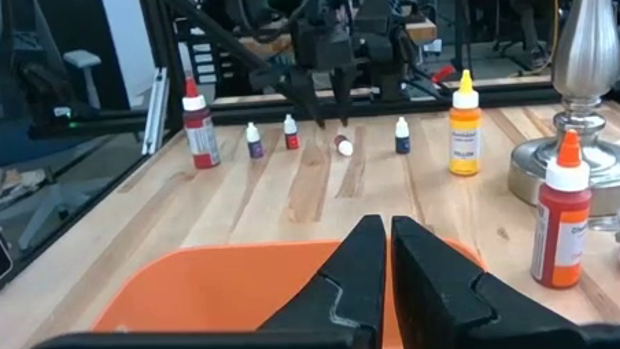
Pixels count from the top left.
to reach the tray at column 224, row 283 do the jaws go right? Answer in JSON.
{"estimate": false}
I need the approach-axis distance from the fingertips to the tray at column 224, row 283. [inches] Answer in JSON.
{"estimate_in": 5.5}
